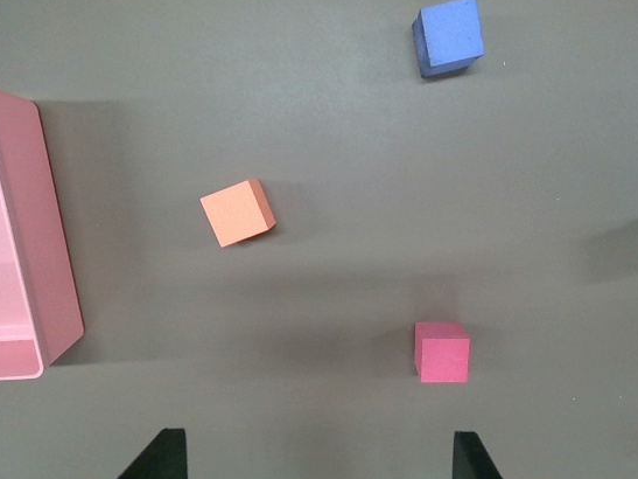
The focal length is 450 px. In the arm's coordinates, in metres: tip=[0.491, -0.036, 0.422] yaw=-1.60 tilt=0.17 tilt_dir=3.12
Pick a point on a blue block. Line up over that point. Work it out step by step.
Blue block: at (448, 42)
Where the gripper would land: (340, 232)
Offset right in the image ≈ 0.119 m
Offset up in the image ≈ 0.210 m
Image right, in the arm's axes = (cos(yaw), sin(yaw)) = (cos(-1.60), sin(-1.60)) = (-0.029, -1.000)
Image up, in the arm's axes = (-sin(yaw), cos(yaw)) = (1.000, -0.029)
Move = offset right × image right + offset up × image up = 0.119 × (-0.029, -1.000) + 0.210 × (1.000, -0.029) = (0.207, -0.125) m
New position = tip + move = (0.491, -0.036) + (0.207, -0.125) = (0.698, -0.161) m
Distance to move = √(0.207² + (-0.125)²) = 0.242 m
Lined up already (within 0.02 m)? 0.242 ≥ 0.02, so no
